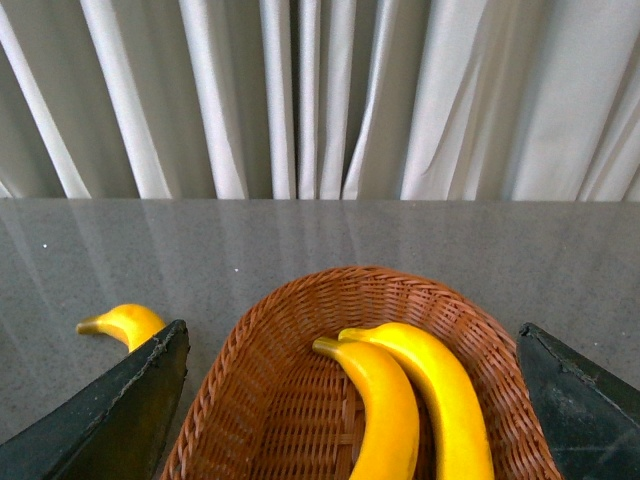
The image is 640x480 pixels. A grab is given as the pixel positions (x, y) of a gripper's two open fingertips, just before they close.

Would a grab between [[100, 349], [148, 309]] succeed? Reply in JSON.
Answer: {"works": true}

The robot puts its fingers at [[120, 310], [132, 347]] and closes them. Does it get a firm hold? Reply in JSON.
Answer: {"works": false, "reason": "finger_hits_object"}

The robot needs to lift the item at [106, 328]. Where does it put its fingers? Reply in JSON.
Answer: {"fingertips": [[91, 352], [163, 309]]}

